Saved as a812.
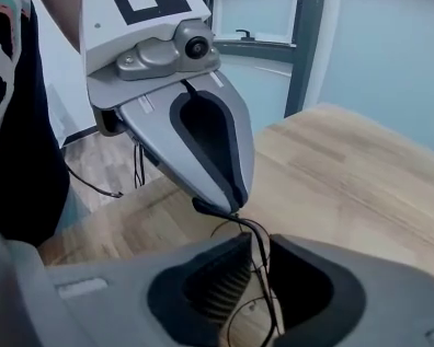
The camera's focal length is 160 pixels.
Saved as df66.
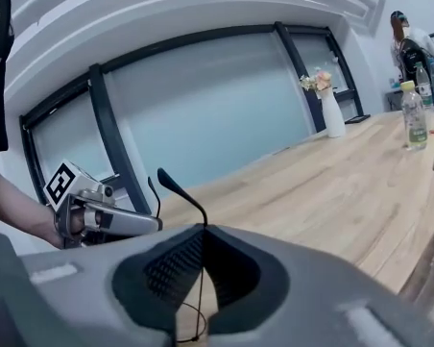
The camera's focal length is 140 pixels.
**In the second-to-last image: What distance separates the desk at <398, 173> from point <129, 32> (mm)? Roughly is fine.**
394 mm.

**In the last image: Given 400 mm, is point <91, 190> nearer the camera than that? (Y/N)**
Y.

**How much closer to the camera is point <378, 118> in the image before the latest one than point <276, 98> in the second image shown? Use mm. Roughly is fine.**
605 mm.

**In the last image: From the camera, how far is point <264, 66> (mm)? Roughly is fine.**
1073 mm.

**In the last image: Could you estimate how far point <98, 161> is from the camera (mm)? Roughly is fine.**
915 mm.

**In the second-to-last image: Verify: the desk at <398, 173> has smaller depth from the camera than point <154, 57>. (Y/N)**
N.

